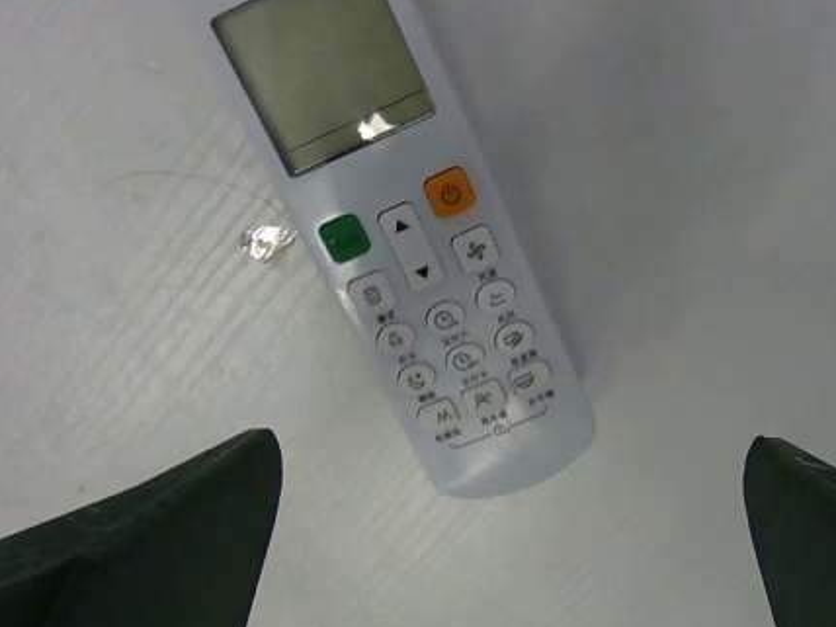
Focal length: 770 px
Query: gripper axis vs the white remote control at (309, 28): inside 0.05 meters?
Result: No
